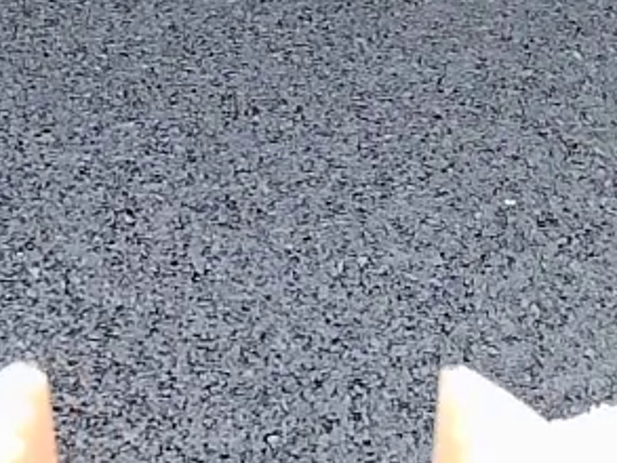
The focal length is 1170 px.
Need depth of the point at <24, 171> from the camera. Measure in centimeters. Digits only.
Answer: 25.9
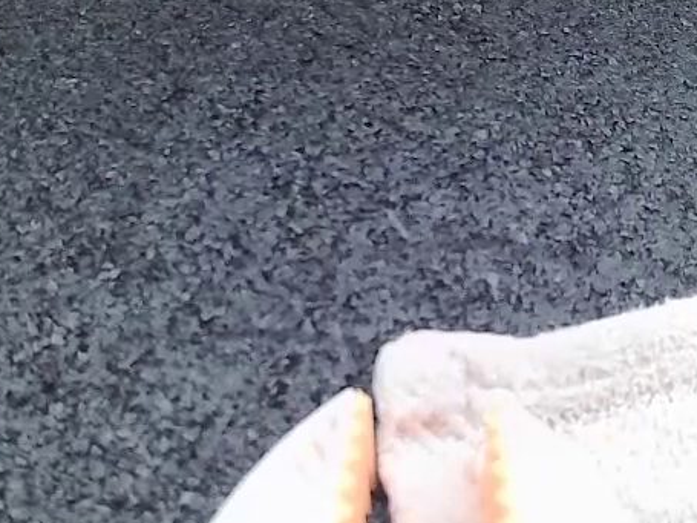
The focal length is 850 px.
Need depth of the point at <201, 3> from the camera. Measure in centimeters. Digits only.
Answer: 15.3
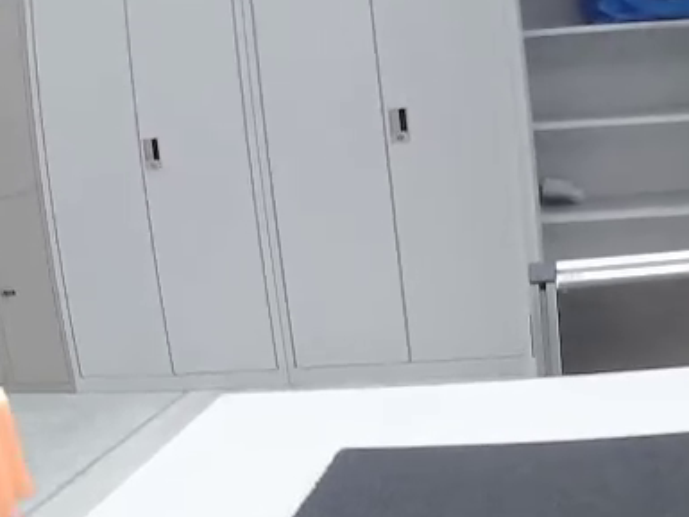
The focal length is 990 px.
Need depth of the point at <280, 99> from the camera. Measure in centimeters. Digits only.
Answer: 399.5
